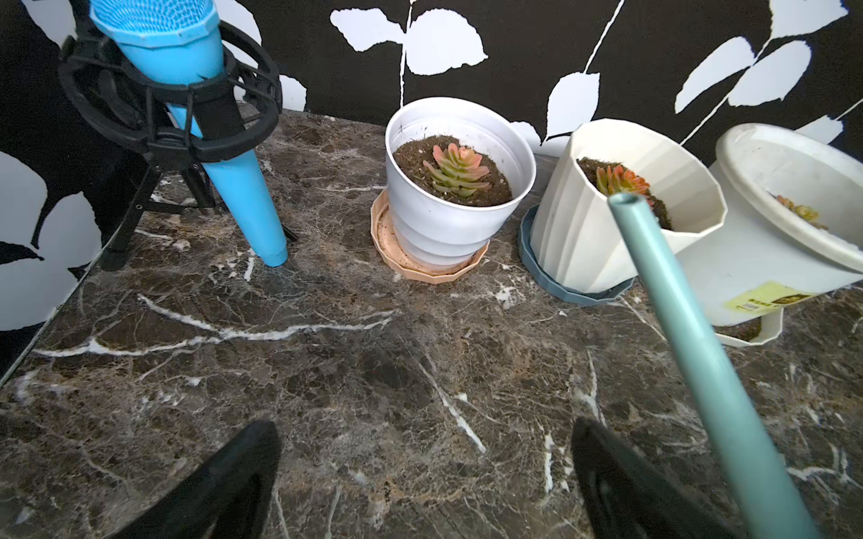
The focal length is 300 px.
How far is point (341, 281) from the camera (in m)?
0.304
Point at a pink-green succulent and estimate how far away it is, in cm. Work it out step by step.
Position in the image: (460, 171)
Edge pixels: (448, 147), (467, 196)
Span in pixels = sqrt((467 - 448)**2 + (196 - 147)**2) = 53 px
Real span ~ 5.0 cm
Distance = focal length * real span / span in pixels = 300 * 5.0 / 53 = 28.3 cm
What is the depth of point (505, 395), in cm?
26.7
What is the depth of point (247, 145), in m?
0.166
